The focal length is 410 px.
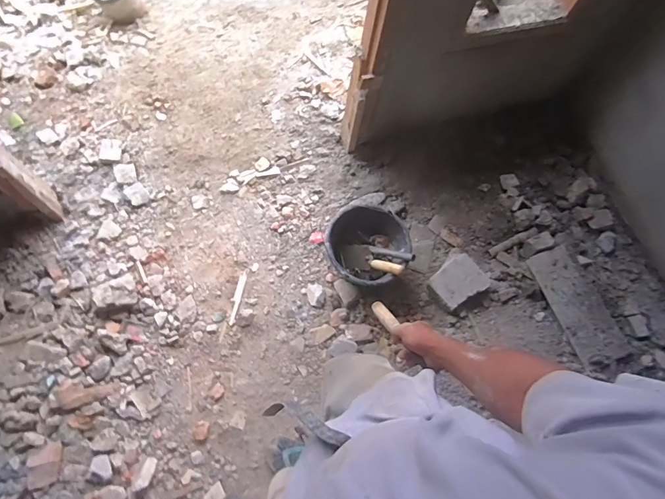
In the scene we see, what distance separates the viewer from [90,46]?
169.3 cm

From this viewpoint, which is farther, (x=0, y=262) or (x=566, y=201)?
(x=566, y=201)

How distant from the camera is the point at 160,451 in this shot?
117.5 cm

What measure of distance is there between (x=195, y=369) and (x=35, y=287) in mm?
568

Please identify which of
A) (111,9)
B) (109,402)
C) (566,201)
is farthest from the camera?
(111,9)

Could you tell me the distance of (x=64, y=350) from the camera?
120.9 centimetres

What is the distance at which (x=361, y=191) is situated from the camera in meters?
1.521

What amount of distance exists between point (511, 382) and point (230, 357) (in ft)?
3.253

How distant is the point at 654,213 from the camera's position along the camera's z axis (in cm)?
133.3

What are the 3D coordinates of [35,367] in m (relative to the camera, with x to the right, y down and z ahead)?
(-0.878, 0.347, 1.187)

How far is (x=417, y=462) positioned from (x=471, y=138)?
1.415 m

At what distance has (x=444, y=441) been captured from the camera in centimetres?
38.4

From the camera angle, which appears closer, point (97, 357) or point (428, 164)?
point (97, 357)

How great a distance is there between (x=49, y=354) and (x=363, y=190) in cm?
115.0

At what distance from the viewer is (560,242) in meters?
1.505

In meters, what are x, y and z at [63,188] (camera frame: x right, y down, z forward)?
(-0.959, -0.219, 1.410)

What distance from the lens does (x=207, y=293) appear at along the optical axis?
1.363 metres

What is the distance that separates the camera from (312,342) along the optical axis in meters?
1.333

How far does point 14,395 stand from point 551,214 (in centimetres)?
183.7

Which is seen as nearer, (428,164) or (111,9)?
(428,164)

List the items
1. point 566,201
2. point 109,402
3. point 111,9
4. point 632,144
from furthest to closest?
point 111,9, point 566,201, point 632,144, point 109,402

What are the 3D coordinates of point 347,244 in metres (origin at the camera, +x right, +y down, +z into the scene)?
(0.048, -0.019, 1.374)

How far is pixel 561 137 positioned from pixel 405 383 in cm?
132.8
